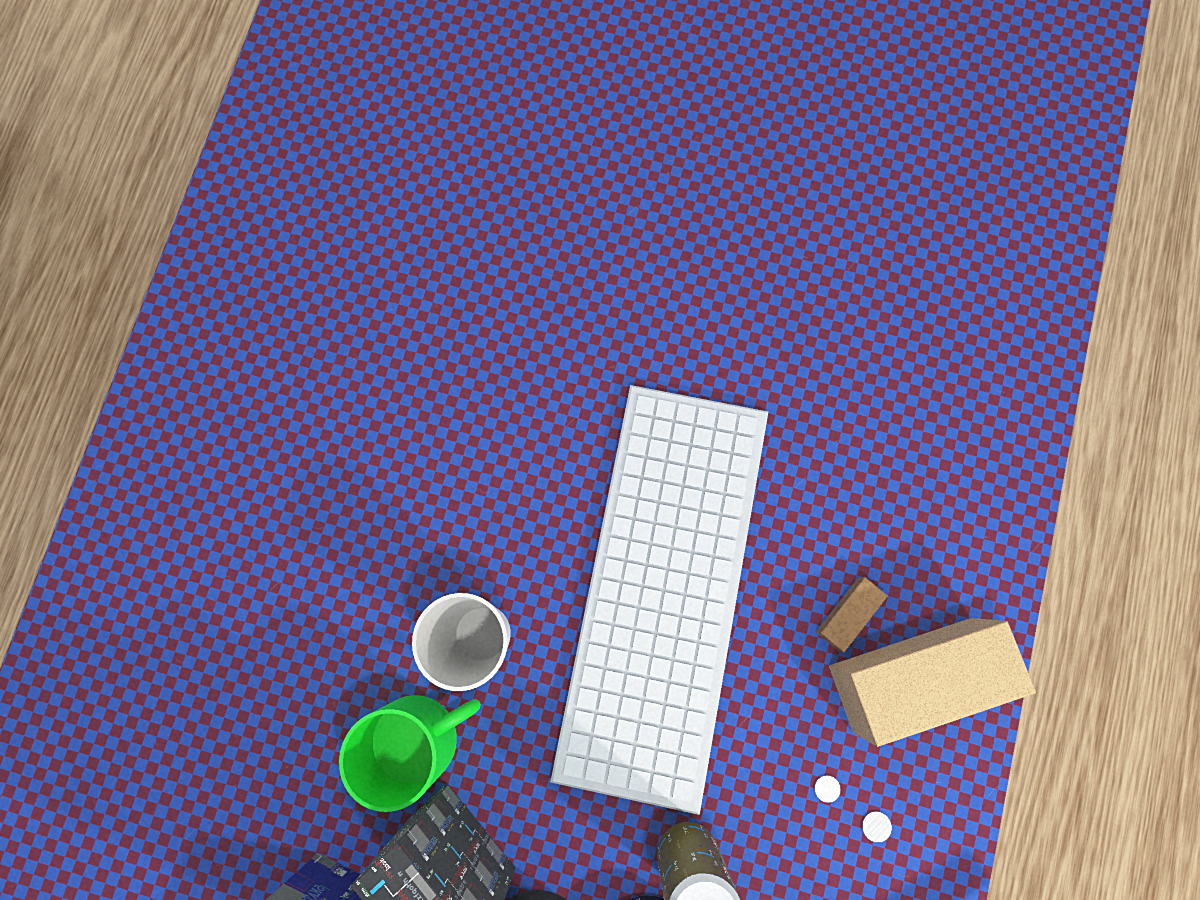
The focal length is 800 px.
Camera distance of the keyboard at <661, 601>? A rough figure will do. Use a full sentence.

The depth of the keyboard at <661, 601> is 71 cm.

closer one? the box at <851, 614> / the spot at pixel <1034, 671>
Use a full sentence.

Depth-wise, of the box at <851, 614> and the spot at pixel <1034, 671>, the nearer is the box at <851, 614>.

what is distance between the box at <851, 614> and the spot at pixel <841, 69>
A rough figure will do. Use a full sentence.

From the box at <851, 614> to the spot at pixel <841, 69> it is 54 cm.

Estimate the true distance between the keyboard at <661, 601> and the coin at <827, 788>. A rough figure will do. Use a full sentence.

The distance of the keyboard at <661, 601> from the coin at <827, 788> is about 21 cm.

